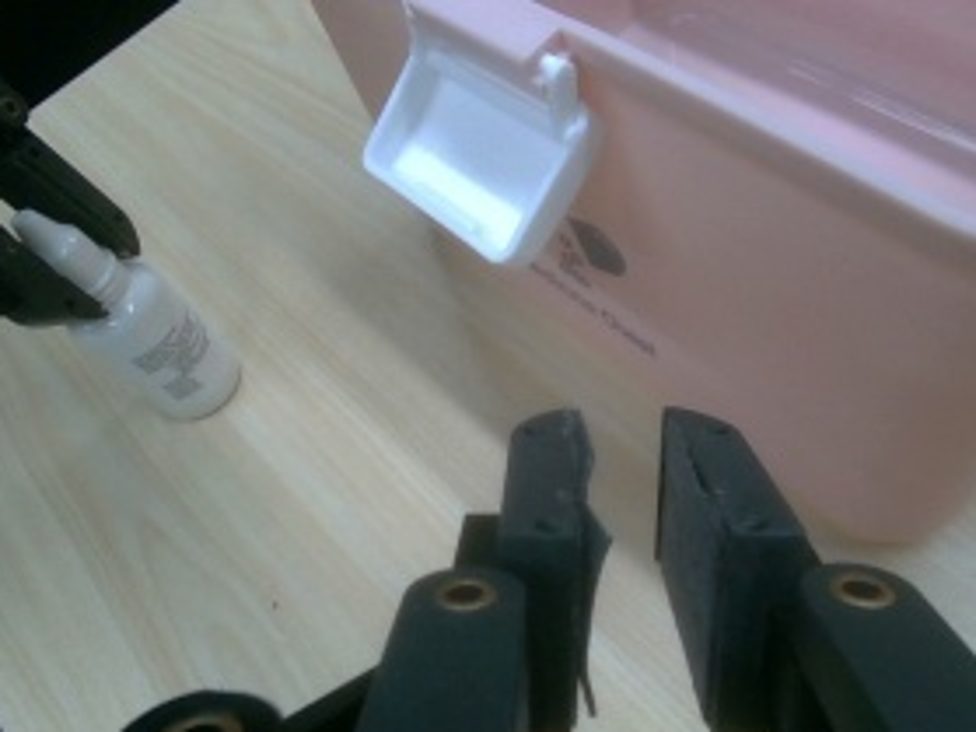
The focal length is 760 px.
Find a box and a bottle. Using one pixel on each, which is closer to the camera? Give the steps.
Box: pixel (862, 201), depth ~ 9.8 cm
Bottle: pixel (148, 341), depth ~ 23.1 cm
Compare the depths: 9.8 < 23.1
Answer: box
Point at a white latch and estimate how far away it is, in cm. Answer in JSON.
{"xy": [481, 148], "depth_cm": 14.4}
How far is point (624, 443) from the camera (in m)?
0.23
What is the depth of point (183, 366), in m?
0.24
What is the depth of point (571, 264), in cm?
19.5
